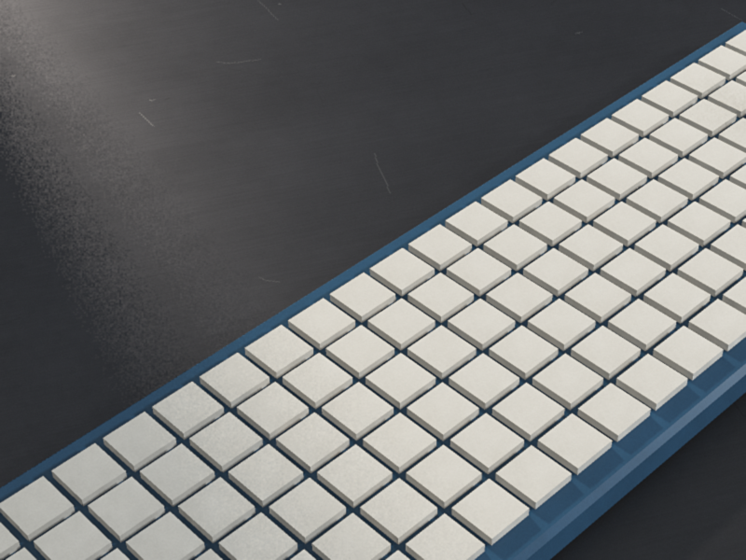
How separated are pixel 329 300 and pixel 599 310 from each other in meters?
0.092

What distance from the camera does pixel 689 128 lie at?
0.557 metres

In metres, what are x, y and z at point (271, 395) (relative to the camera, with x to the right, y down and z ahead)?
(-0.032, 0.037, 0.452)

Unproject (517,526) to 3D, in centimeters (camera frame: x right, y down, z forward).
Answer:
(4.2, 7.2, 41.3)

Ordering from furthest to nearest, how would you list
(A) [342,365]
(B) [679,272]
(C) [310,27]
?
(C) [310,27] > (B) [679,272] > (A) [342,365]

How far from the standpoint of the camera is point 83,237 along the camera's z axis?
0.540 m

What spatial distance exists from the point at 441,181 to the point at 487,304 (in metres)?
0.094

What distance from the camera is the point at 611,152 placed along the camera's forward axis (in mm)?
547

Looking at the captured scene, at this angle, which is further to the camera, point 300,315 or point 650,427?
point 300,315

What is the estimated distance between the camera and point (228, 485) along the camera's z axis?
424 millimetres

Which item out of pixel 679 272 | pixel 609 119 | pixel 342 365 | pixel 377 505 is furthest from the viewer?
pixel 609 119

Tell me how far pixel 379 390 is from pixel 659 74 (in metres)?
0.218

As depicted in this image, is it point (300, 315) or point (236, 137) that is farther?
point (236, 137)

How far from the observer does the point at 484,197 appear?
0.526 meters

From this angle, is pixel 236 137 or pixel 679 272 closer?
pixel 679 272

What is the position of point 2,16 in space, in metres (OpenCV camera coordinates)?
(-0.174, -0.124, 0.665)

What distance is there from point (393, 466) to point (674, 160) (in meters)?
0.189

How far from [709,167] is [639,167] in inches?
1.05

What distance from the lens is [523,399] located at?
0.448 m

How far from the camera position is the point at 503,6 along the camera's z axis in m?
0.663

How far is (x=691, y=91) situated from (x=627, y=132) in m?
0.043

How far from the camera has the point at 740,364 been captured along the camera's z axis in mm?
462

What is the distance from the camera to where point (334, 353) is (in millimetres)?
465
